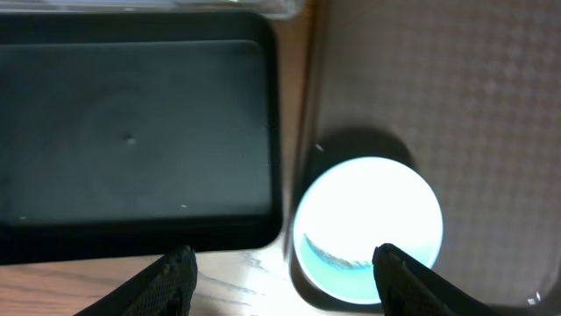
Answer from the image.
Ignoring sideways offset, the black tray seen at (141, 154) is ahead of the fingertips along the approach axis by 16.1 cm.
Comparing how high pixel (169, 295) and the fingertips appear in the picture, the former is lower.
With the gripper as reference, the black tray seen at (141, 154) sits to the left.
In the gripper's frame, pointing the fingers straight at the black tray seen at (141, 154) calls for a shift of 12.7 cm left and 3.8 cm down.
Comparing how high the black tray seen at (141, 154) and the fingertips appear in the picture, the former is higher.
